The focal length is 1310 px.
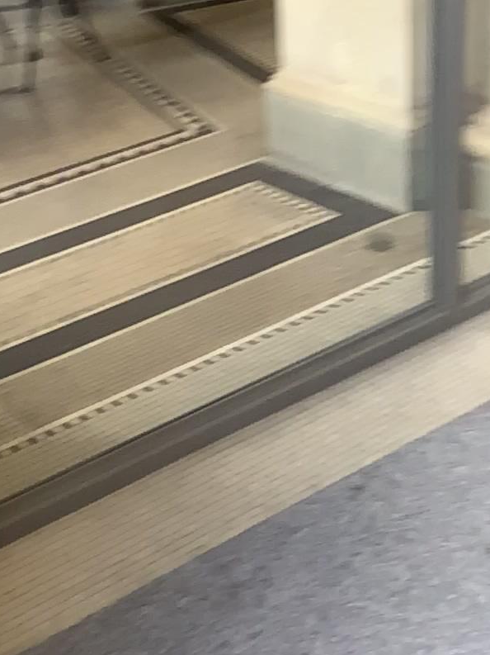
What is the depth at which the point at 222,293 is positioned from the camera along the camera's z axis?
10.8ft

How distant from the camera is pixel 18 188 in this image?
13.2 ft

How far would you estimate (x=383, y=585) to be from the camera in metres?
2.28

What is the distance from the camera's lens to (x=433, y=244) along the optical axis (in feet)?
9.80

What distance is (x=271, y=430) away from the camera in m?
2.71

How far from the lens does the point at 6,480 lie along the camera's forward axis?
2560 mm

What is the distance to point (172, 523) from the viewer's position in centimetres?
248

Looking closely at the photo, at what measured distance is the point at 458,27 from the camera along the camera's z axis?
2801 mm

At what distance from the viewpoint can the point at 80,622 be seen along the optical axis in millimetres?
2238
